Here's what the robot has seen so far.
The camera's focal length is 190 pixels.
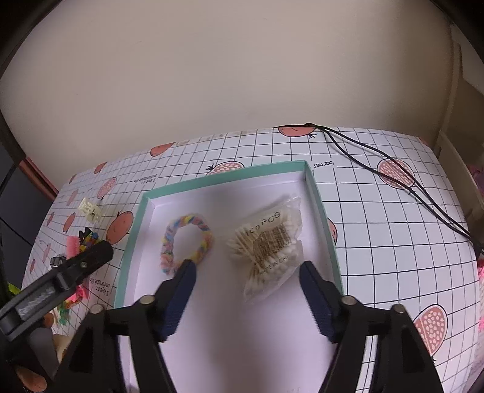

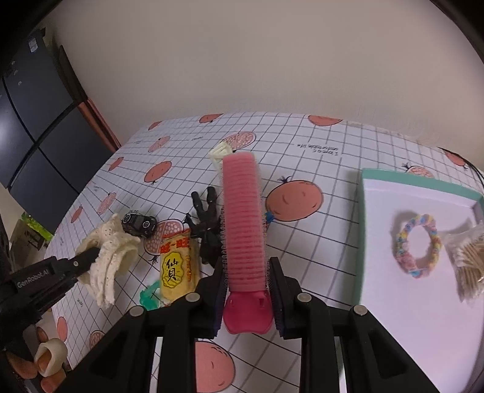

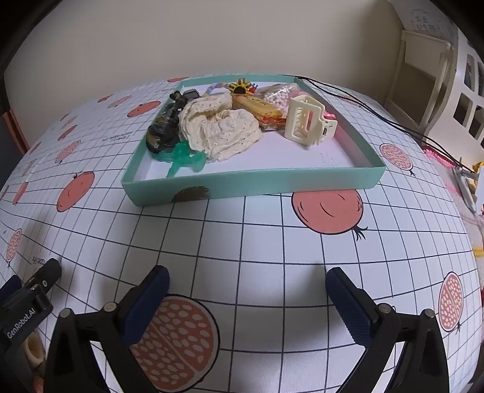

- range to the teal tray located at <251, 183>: 14 centimetres.
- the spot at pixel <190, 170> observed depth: 17 centimetres.
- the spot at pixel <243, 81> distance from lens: 24 centimetres.
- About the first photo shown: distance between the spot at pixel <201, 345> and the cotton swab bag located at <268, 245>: 12 centimetres.
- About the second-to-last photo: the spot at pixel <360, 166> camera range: 22 centimetres.
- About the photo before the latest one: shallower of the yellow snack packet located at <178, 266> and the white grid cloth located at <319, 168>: The yellow snack packet.
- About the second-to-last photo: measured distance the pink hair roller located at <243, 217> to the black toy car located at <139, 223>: 21 centimetres.
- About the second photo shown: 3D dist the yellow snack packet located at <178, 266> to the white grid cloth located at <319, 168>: 21 centimetres.
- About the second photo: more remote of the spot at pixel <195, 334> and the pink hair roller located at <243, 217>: The pink hair roller located at <243, 217>.
